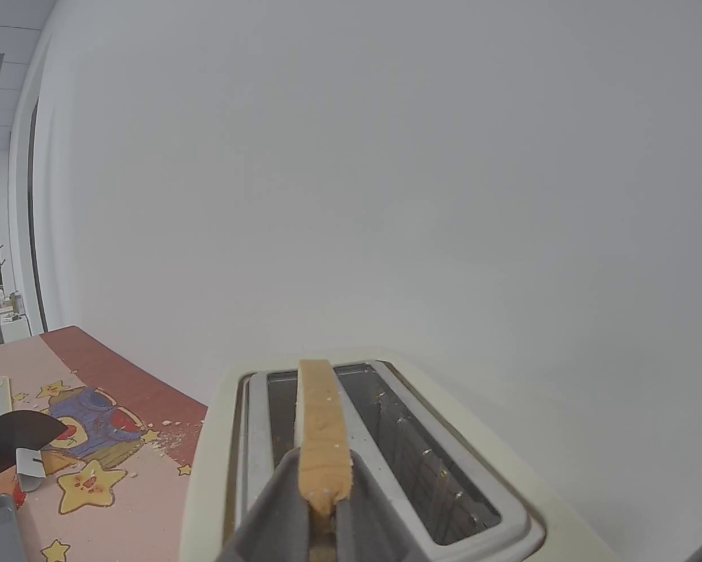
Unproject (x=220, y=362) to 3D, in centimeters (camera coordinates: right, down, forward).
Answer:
(-17.6, 11.0, 36.8)

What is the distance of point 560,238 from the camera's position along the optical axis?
191 millimetres

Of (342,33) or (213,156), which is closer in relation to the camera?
(342,33)

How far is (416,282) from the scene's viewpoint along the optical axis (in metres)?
0.24

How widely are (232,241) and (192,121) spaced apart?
0.21m

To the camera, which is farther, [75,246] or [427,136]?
[75,246]

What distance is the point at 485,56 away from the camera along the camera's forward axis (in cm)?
20.0

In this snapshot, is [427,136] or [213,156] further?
[213,156]

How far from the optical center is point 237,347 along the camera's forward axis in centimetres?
34.9

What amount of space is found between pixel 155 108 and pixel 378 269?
497 mm

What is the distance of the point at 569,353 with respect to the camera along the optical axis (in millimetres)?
190

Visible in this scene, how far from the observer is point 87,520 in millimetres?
164

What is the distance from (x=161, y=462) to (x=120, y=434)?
97 millimetres

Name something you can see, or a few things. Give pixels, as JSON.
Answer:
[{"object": "bread", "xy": [323, 434]}]

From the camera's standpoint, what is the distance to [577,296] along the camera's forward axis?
187 mm

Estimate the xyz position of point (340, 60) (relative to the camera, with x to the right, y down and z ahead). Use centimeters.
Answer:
(-0.6, -22.1, 25.7)

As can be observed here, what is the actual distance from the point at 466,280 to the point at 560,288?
71 mm

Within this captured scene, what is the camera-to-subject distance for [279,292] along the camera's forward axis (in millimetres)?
310
